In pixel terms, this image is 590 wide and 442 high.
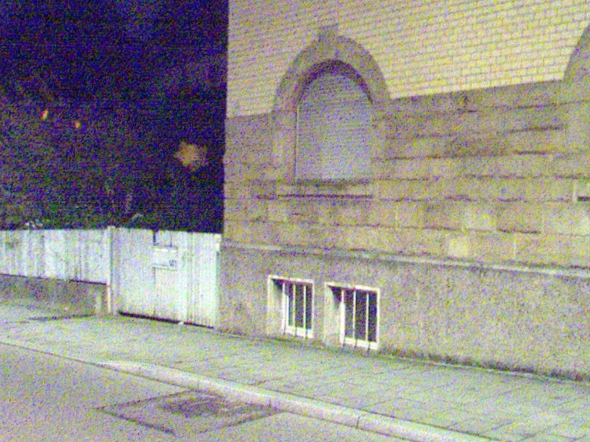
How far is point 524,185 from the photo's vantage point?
7180mm

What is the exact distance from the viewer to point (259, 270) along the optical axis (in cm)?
1063

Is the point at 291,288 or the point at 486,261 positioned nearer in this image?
the point at 486,261

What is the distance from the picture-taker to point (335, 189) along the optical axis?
939 cm

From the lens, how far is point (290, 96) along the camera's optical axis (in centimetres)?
1020

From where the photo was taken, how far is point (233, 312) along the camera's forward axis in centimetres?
1111

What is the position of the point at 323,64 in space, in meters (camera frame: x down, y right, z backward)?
(-1.95, 0.39, -9.82)

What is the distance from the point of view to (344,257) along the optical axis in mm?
9206

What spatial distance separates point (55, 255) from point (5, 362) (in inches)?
241

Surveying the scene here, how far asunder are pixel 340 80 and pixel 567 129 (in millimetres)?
3632

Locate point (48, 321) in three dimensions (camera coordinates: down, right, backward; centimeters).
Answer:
(166, -406, -1382)

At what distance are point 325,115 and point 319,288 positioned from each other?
219 cm

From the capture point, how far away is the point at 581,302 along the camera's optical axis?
6617mm

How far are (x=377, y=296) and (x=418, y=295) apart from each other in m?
1.14

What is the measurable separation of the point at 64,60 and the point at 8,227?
23.8m

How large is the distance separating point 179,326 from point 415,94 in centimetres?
586

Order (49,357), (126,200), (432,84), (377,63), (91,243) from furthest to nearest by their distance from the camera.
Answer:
(126,200) → (91,243) → (49,357) → (377,63) → (432,84)

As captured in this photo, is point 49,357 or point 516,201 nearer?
point 516,201

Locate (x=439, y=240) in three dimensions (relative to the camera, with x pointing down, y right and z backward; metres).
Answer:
(0.21, 1.56, -8.03)

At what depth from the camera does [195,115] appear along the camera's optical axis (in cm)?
2489

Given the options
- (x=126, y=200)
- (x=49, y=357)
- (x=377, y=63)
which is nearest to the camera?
(x=377, y=63)

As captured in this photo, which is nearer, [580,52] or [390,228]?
[580,52]

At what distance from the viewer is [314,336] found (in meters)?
9.64
